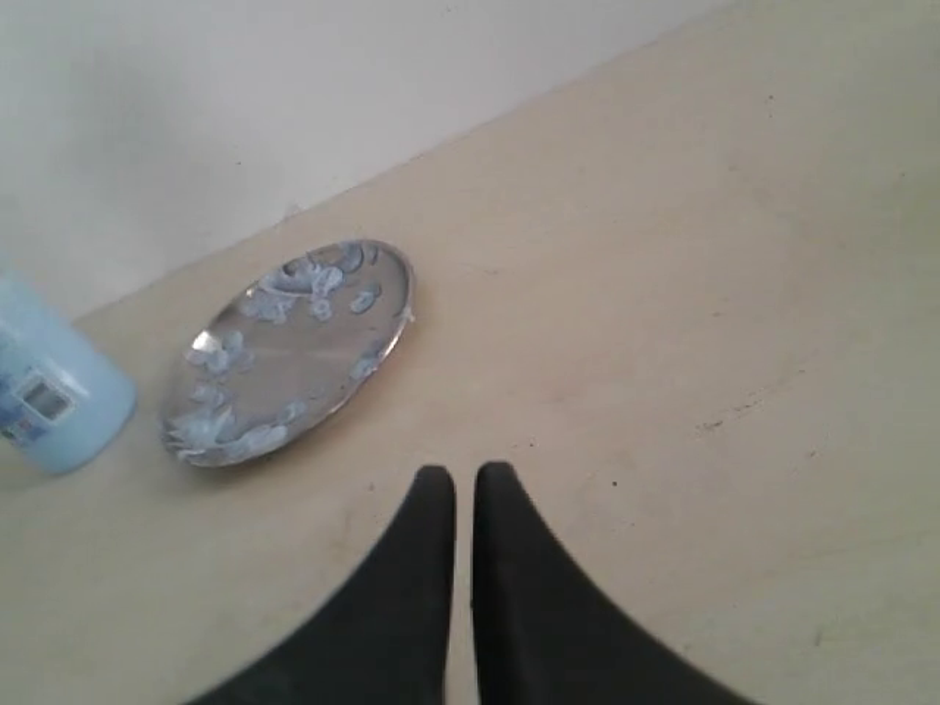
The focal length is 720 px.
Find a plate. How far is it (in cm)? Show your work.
Position in the image: (298, 341)
Endpoints: (181, 459), (393, 247)
Size in the image = √((393 − 181)² + (459 − 247)²) = 300 px
Physical size ≈ 19.8 cm
Depth = focal length × physical size ÷ size in the image = 720 × 19.8 ÷ 300 = 47.5 cm
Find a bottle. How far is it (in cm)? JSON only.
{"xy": [66, 400], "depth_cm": 50.6}
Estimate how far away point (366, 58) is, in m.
0.59
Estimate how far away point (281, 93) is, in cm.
59.8
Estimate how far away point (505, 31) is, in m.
0.58
